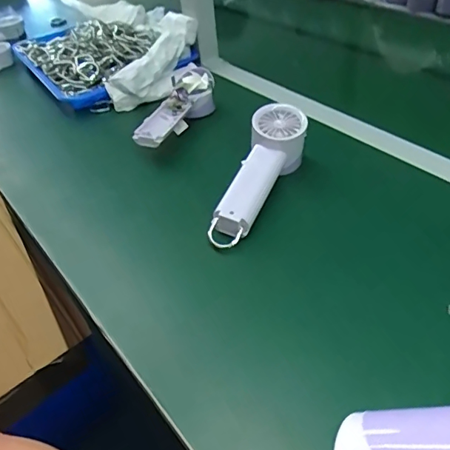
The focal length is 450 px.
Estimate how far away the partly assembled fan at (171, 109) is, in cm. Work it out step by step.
Edges: (209, 70), (153, 148)
True span ≈ 13.3 cm
Apparent span = √((209 − 153)² + (148 − 70)²) = 96 px
Depth = focal length × true span / apparent span = 450 × 13.3 / 96 = 62.3 cm
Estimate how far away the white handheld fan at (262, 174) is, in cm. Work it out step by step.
Edges: (290, 104), (231, 247)
True span ≈ 17.4 cm
Apparent span = √((290 − 231)² + (247 − 104)²) = 155 px
Depth = focal length × true span / apparent span = 450 × 17.4 / 155 = 50.5 cm
